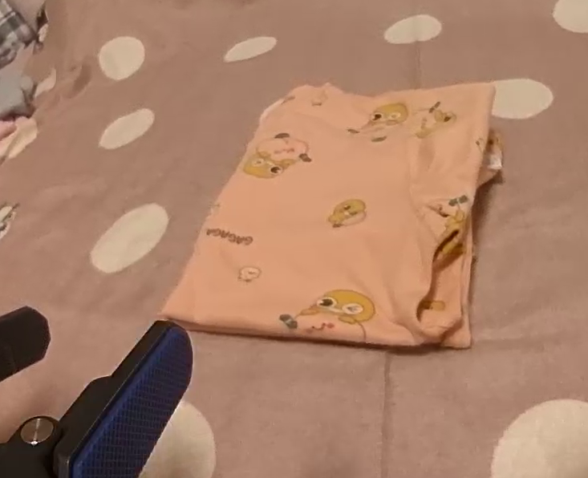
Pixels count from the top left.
**Is the surface at [563, 322] nearer to the camera than the surface at [417, 2], or the other way round?**
surface at [563, 322]

**How far off is the surface at [417, 2] from the surface at [8, 407] (millimeters)? Just the number.**
578

**Identify the one closer to the camera: the surface at [537, 316] or the surface at [50, 174].**
surface at [537, 316]

**What's the camera depth reading for the surface at [16, 195] (millimeters)? Just the number.**
469

